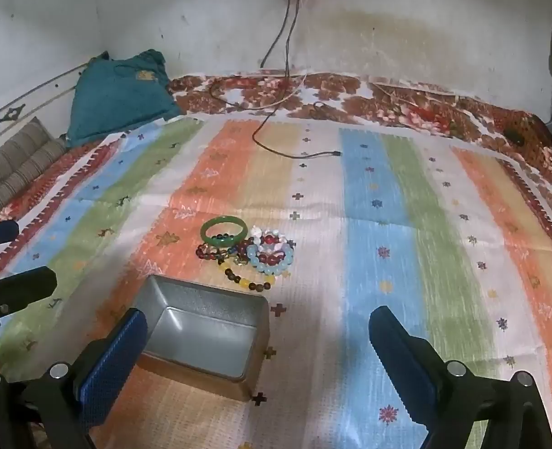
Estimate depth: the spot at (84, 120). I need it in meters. Estimated at 0.747 m.
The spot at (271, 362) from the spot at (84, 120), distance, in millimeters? I get 953 mm.
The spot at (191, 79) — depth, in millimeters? Roughly 1009 mm.
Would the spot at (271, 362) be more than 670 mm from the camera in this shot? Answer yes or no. No
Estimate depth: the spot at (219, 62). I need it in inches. 39.6 in from the camera.
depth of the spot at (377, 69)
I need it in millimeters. The spot at (377, 69) sits about 901 mm away.
